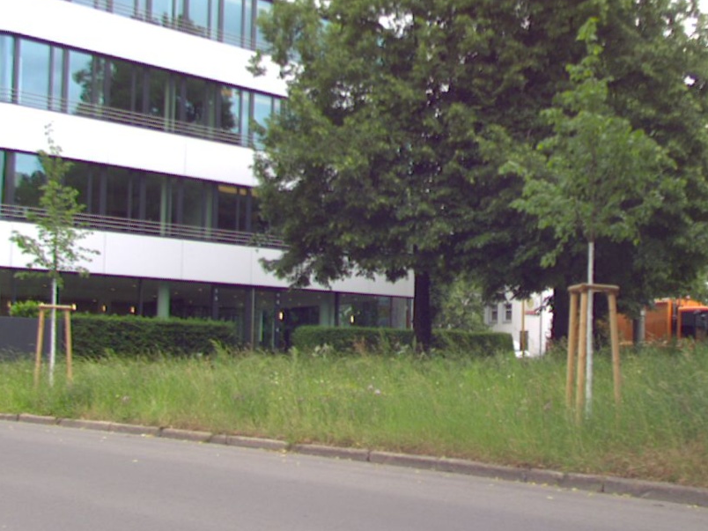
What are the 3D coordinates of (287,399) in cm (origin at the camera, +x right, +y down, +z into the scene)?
(-96, 192, 1301)

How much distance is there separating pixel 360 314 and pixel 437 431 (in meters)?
35.1

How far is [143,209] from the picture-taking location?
3740 centimetres

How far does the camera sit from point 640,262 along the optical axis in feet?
78.5

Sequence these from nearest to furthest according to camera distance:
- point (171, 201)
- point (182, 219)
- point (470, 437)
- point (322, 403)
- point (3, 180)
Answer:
point (470, 437), point (322, 403), point (3, 180), point (182, 219), point (171, 201)

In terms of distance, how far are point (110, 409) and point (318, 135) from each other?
8.78 metres

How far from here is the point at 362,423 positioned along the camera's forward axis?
10469mm

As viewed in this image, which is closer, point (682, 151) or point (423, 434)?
point (423, 434)

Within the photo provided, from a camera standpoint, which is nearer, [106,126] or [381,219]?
[381,219]

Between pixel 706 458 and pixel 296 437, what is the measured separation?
5024mm

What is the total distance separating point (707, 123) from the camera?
20.8 m

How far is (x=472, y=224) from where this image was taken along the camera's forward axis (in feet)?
68.5

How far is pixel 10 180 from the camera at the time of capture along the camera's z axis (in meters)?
28.1

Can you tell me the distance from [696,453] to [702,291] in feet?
73.2

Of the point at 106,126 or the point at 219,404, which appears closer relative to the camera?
the point at 219,404

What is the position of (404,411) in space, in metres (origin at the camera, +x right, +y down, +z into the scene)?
(0.62, 1.74, 10.62)

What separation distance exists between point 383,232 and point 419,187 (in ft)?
4.43

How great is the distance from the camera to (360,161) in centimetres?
2036

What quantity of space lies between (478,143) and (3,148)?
51.9ft

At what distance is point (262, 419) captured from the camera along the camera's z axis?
11665mm

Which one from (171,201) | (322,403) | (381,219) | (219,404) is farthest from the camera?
(171,201)

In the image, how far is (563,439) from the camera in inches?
339

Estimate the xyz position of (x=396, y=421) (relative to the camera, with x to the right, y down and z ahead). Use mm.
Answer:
(511, 1793, 10342)
